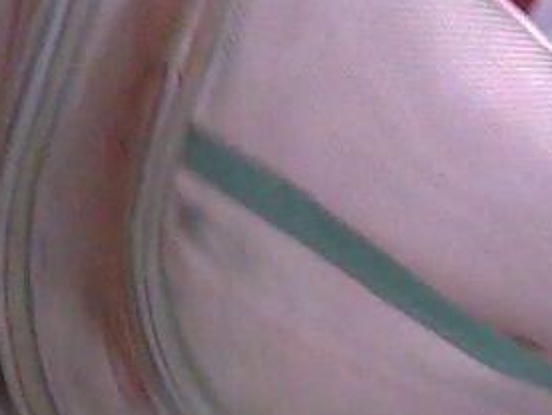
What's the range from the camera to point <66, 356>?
It's roughly 5.8 in from the lens.
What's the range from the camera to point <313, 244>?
It's roughly 6.6 in from the lens.
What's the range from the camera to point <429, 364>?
It's roughly 7.2 in from the lens.
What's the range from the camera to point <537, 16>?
It's roughly 9.9 in from the lens.
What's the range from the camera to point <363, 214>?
It's roughly 7.2 in from the lens.
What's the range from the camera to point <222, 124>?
It's roughly 6.3 in from the lens.
